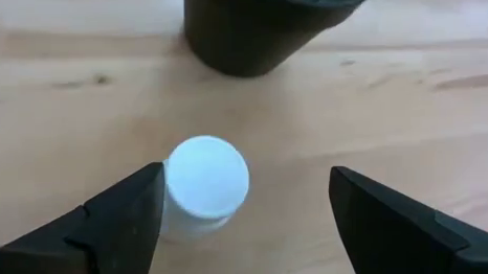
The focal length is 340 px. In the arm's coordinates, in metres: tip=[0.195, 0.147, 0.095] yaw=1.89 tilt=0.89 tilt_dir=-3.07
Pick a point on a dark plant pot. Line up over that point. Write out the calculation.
Dark plant pot: at (247, 26)
Going straight down, the gripper lands at: (226, 207)
Error right in the image ≈ 0.014 m
Error up in the image ≈ 0.102 m
Image right, in the arm's axes = (cos(yaw), sin(yaw)) = (cos(1.89), sin(1.89)) = (-0.314, 0.949)
Image up, in the arm's axes = (-sin(yaw), cos(yaw)) = (-0.949, -0.314)
Move = error right × image right + error up × image up = 0.014 × (-0.314, 0.949) + 0.102 × (-0.949, -0.314) = (-0.101, -0.019) m
Goal = tip + move = (0.195, 0.147) + (-0.101, -0.019) = (0.094, 0.128) m
Distance to move = √((-0.101)² + (-0.019)²) = 0.103 m
Lined up before moving (within 0.02 m)? 0.103 ≥ 0.02, so no
